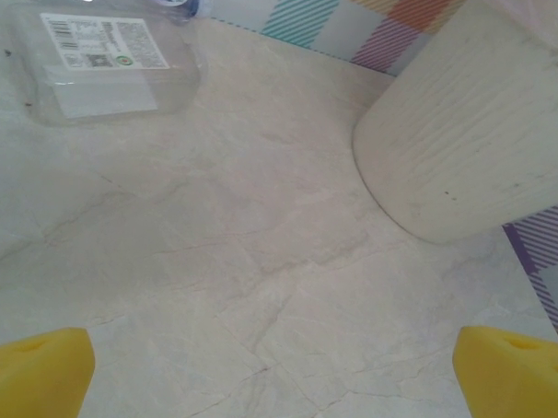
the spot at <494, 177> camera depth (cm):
35.5
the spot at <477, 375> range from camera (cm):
8.5
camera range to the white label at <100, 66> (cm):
27.7
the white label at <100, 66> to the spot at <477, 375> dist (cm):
30.6
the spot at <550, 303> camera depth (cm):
59.3
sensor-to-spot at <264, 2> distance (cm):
48.4
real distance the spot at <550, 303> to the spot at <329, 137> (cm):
46.7
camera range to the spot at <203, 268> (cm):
29.9
